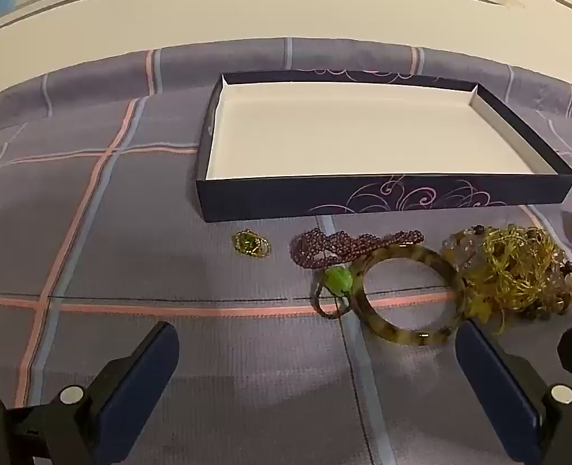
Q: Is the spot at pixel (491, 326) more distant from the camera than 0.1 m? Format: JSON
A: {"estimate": true}
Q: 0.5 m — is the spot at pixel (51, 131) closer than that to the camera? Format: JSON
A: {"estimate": true}
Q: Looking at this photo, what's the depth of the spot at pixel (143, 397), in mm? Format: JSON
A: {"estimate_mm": 81}
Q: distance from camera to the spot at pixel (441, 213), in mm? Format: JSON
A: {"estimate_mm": 218}
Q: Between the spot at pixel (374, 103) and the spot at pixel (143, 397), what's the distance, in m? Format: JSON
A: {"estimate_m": 0.337}
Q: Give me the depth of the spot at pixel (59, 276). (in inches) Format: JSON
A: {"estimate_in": 6.9}
